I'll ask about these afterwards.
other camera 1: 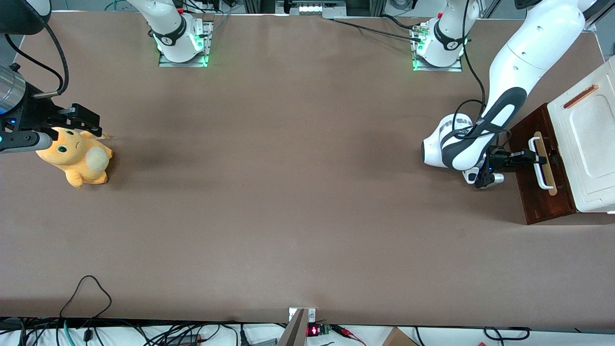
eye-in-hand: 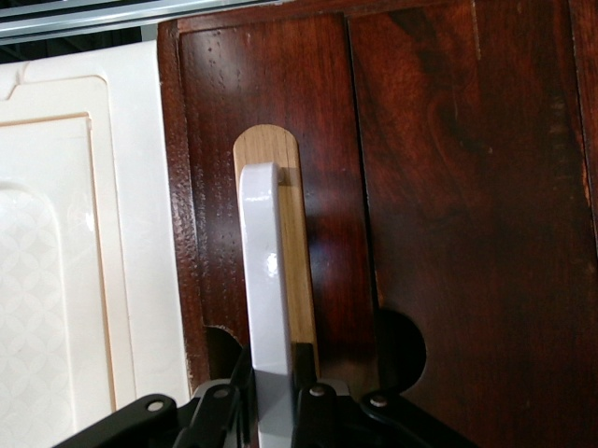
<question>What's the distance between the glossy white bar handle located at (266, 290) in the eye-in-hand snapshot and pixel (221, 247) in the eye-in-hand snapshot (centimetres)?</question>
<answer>About 5.0 centimetres, straight-line.</answer>
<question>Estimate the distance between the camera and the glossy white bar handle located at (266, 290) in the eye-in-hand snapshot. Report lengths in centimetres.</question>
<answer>I'd estimate 13.3 centimetres.</answer>
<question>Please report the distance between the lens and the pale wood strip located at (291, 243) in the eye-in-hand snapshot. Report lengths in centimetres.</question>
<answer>Maybe 16.0 centimetres.</answer>
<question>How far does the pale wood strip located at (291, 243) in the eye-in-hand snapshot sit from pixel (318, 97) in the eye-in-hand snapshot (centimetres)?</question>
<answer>7.0 centimetres</answer>
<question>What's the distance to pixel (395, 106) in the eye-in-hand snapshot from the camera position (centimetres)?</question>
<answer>Somewhere near 16.9 centimetres.</answer>
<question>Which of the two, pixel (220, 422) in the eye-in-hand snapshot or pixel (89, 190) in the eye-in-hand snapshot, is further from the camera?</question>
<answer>I think pixel (89, 190) in the eye-in-hand snapshot.</answer>
